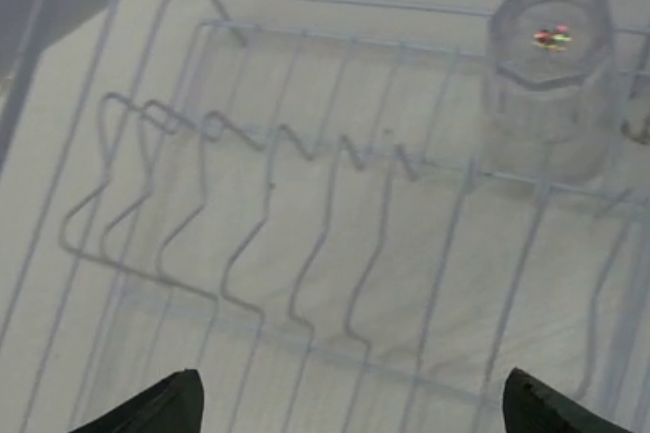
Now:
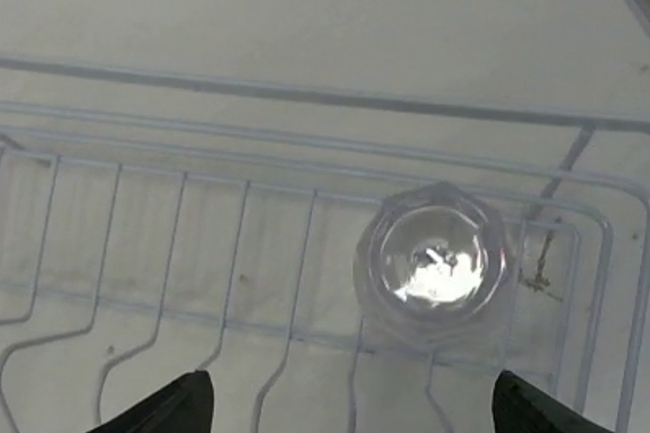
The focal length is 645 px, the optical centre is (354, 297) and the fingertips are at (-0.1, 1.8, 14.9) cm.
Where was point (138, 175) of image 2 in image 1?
[315, 44]
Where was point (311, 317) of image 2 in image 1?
[437, 166]
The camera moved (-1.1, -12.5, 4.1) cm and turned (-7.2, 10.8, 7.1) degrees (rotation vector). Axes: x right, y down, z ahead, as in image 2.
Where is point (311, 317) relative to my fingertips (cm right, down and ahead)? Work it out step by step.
Match in image 1: (437, 166)
Lens distortion: small
Corrected for the turn = (437, 166) rotated by (7.2, -10.8, -7.1) degrees = (293, 78)
Shift in y = 78 - 317 = -239 px
Pixels from centre = 78 - 297 = -219 px
Depth = (focal length * move down - pixels from centre * move ahead) / shift = (645 * (-12.5) - (-219) * 4.1) / (-239) = (-8062.5 - (-897.9)) / (-239) = -7164.6 / (-239) = 30.0 cm
Right of the camera = (x - centre x) * depth / focal length = (311 - 354) * 30.0 / 645 = -2.0 cm
Down from the camera = (y - centre y) * depth / focal length = (317 - 297) * 30.0 / 645 = 0.9 cm
From the fingertips = (right, down, depth) - fingertips = (-2.0, 0.9, 30.0) - (-0.1, 1.8, 14.9) = (-1.9, -0.9, 15.1) cm
Is that point where the fingertips would close? no
